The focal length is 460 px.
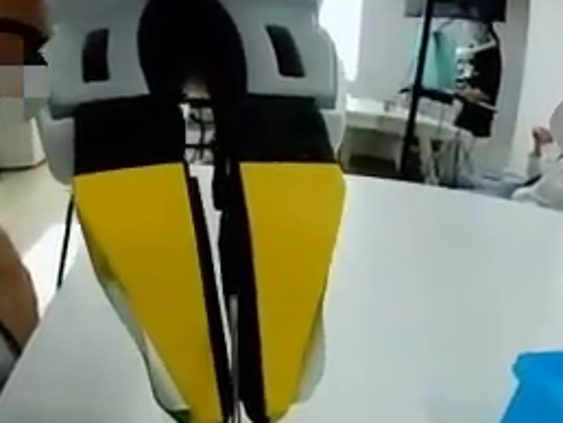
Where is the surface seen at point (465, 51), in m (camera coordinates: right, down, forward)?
(0.780, -0.732, 1.805)

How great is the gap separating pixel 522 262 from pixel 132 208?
0.493 metres

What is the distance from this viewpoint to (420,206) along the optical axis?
62.1 centimetres

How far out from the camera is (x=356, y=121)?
7.006ft

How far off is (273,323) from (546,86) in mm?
4561

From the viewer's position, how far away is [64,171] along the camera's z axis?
0.092 meters

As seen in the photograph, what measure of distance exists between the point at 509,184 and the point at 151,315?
7.894 ft

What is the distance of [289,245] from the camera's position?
0.080 m

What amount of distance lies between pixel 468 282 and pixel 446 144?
2033mm

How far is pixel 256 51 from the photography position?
0.111 metres

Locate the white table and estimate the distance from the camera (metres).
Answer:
(457,308), 0.341 metres

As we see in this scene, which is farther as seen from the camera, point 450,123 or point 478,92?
point 450,123

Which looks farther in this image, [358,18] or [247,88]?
[358,18]

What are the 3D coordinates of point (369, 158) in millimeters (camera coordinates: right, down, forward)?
(518, -331, 2706)

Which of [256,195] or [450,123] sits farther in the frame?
[450,123]

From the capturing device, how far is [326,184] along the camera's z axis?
88 mm

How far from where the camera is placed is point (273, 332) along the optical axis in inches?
2.80

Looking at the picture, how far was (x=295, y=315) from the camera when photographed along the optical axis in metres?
0.073
